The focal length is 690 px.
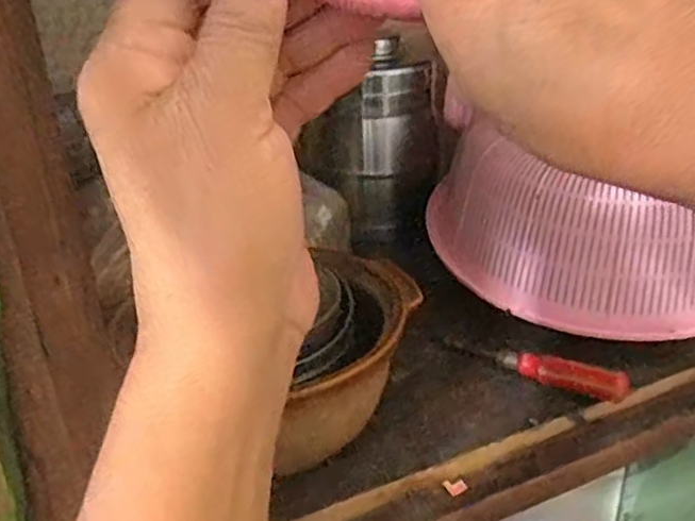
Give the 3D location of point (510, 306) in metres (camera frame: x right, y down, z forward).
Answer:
(0.148, 0.042, 0.624)

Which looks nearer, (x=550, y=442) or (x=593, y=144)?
(x=593, y=144)

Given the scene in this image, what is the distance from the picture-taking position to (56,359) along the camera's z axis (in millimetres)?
270

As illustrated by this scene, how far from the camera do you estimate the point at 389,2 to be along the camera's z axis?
0.203 meters

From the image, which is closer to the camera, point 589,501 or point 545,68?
point 545,68

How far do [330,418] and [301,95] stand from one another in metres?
0.286

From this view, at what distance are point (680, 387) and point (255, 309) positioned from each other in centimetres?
54.2

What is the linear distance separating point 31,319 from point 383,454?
32.8 centimetres

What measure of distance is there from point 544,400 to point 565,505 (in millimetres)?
200

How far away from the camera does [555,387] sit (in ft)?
1.890

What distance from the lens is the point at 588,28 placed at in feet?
0.592

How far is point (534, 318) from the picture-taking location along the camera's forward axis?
0.619m

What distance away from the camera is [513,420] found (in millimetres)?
548

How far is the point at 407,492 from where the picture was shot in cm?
50.7

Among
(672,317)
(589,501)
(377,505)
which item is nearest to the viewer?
(377,505)

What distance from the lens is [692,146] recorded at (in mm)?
183

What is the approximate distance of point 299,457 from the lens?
1.520ft

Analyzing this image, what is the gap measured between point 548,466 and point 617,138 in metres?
0.410

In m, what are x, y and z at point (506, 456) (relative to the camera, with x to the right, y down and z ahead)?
(0.122, 0.151, 0.528)

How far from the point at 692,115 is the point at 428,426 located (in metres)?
0.403

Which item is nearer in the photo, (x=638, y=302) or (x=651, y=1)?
(x=651, y=1)

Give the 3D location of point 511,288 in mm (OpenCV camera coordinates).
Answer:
(148, 26, 623)

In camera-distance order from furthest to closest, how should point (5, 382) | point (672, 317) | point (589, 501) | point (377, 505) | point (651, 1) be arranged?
point (589, 501) → point (672, 317) → point (377, 505) → point (5, 382) → point (651, 1)
